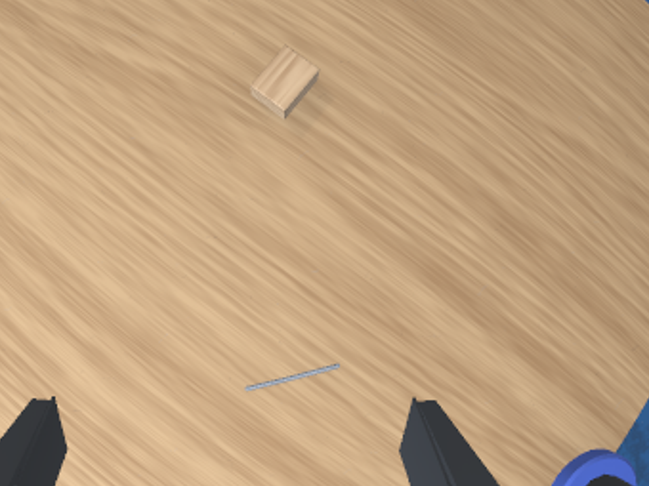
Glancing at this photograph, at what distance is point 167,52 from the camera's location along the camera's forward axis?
0.400 metres

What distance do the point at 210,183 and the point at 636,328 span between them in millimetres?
388

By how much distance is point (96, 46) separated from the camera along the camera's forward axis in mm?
395

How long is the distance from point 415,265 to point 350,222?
0.060 m

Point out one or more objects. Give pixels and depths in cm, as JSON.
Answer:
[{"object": "block", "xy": [285, 82], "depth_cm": 38.2}]

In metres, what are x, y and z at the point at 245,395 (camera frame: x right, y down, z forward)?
(-0.057, 0.115, 0.386)

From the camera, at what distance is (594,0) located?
0.442m

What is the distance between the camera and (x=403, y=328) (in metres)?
0.400

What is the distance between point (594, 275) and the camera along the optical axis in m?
0.419

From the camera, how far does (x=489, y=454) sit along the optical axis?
1.310 ft

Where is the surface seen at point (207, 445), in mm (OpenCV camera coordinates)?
(-84, 156, 380)

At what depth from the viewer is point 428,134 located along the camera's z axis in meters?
0.414

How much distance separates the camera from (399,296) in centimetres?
40.2
